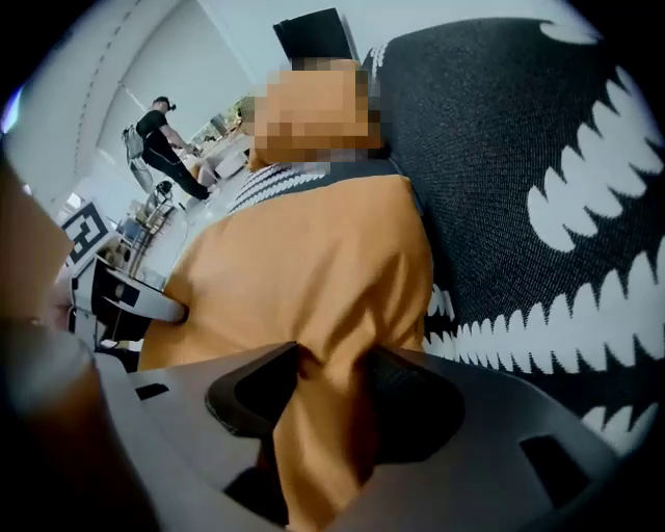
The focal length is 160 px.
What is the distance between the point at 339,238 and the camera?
122 mm

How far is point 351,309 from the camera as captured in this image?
0.334 ft

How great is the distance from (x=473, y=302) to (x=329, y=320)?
0.496 feet

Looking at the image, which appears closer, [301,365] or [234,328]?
[301,365]

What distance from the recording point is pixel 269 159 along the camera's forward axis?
1.306 ft

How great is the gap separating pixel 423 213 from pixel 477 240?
4.85 inches

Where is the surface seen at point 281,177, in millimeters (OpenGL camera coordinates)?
(-158, 269, -426)

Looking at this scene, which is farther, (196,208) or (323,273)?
(196,208)

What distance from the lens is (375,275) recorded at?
107 millimetres

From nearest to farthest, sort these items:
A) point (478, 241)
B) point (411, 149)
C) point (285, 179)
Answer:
point (478, 241) < point (411, 149) < point (285, 179)

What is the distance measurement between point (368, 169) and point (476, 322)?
374 millimetres

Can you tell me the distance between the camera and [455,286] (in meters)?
0.162

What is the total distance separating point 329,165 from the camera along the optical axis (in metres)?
0.387

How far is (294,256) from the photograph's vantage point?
0.411ft

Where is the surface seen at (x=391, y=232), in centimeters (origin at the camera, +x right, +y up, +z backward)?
(4.5, 2.7, -11.8)

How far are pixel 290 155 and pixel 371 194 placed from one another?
39.9cm

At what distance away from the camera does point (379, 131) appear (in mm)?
323
